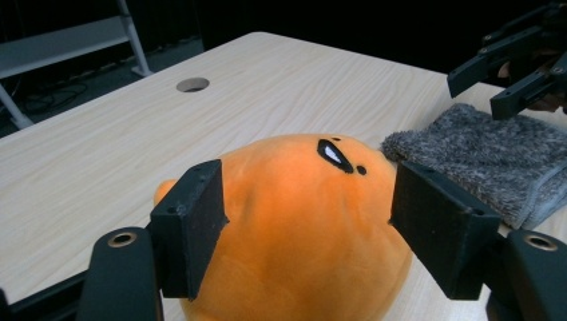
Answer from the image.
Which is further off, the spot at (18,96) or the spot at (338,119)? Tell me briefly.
That would be the spot at (18,96).
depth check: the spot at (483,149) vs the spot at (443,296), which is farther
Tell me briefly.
The spot at (483,149) is the farther one.
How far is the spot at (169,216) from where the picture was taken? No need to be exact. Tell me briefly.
Looks like 7 cm.
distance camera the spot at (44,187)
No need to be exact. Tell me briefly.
That's 29 cm.
